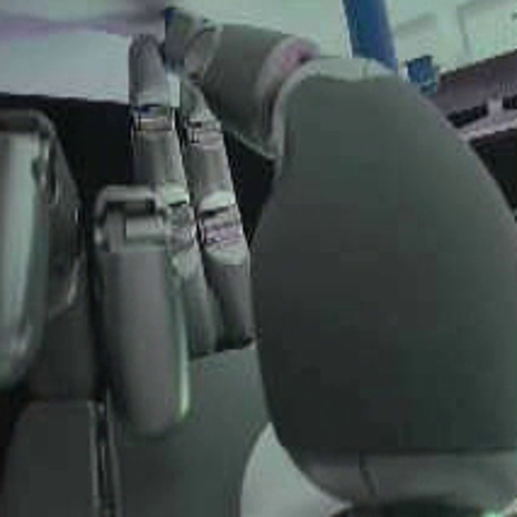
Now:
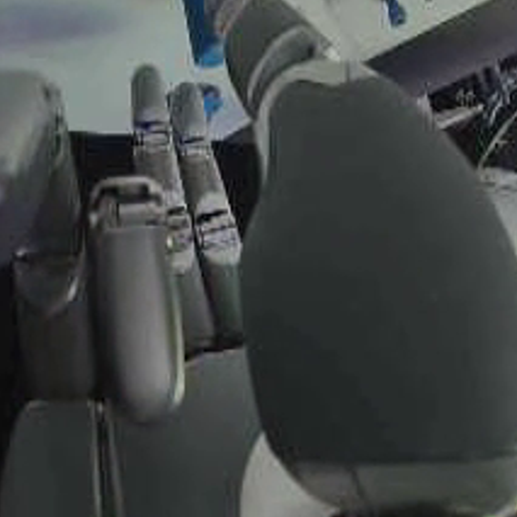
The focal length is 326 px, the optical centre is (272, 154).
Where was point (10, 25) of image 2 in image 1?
[131, 11]
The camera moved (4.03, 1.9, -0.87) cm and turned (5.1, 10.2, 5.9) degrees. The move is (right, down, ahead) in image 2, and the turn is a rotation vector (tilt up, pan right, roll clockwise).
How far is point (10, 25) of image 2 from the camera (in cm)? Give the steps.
Same point in image 1: (131, 11)
Lens distortion: too large to triangulate
Depth by eye ~ 11.4 cm
